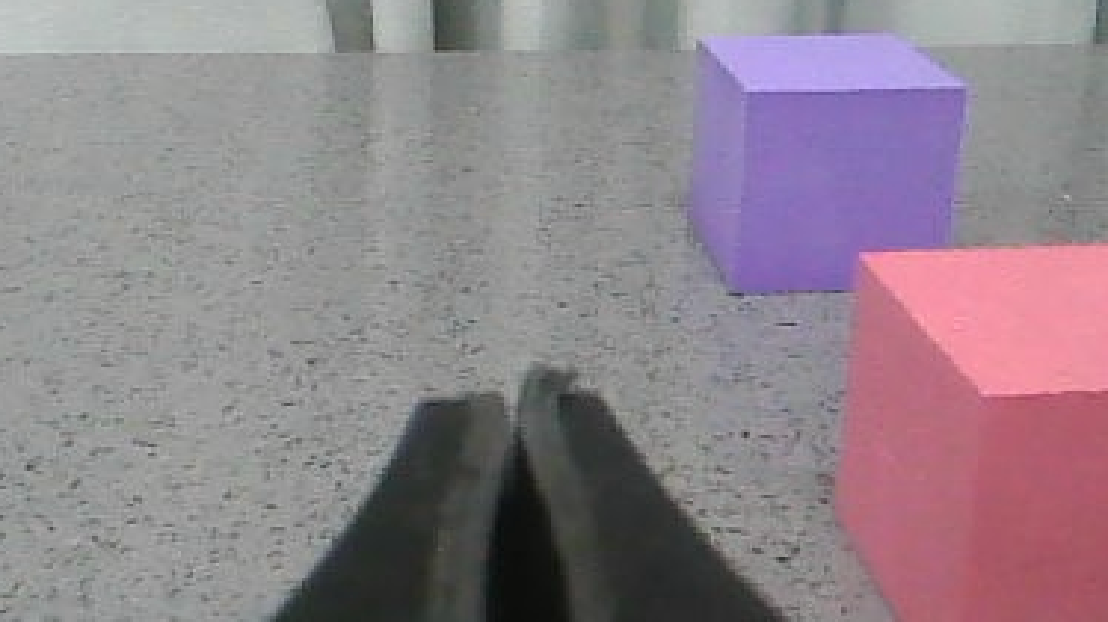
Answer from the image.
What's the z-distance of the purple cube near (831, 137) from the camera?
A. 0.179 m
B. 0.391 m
B

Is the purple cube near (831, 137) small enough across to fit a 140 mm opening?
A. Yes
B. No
A

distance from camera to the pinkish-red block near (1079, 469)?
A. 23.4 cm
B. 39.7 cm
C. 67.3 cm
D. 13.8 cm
A

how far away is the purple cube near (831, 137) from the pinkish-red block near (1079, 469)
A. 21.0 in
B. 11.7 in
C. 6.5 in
C

